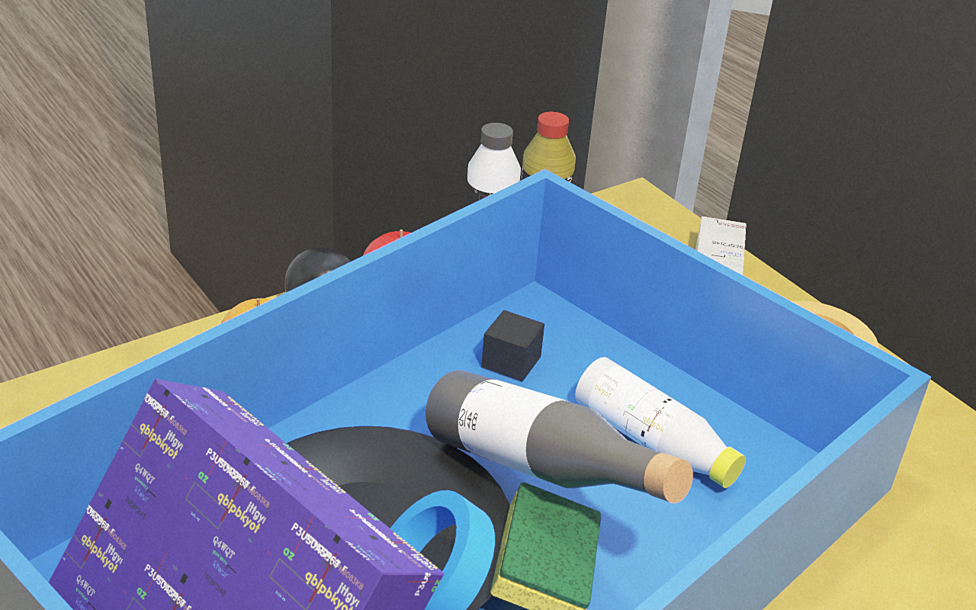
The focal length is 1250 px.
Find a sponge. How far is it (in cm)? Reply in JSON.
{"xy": [547, 552], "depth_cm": 87.9}
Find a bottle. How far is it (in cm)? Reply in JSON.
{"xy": [656, 420], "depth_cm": 100.6}
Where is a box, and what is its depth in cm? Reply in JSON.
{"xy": [229, 523], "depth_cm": 75.3}
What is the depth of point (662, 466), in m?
0.824
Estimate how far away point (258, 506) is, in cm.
74.4
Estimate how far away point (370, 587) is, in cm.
69.2
